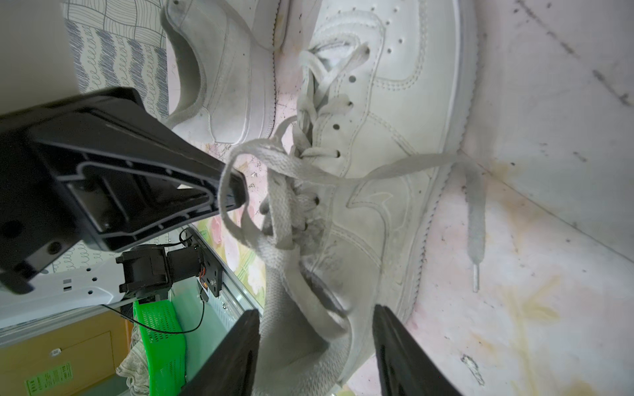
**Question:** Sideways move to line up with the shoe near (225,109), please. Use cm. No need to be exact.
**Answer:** left 10cm

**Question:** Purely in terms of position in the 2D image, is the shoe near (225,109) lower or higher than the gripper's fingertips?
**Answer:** higher

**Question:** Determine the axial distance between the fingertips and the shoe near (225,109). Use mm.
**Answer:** 184mm

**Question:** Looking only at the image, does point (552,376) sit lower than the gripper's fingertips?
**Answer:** yes

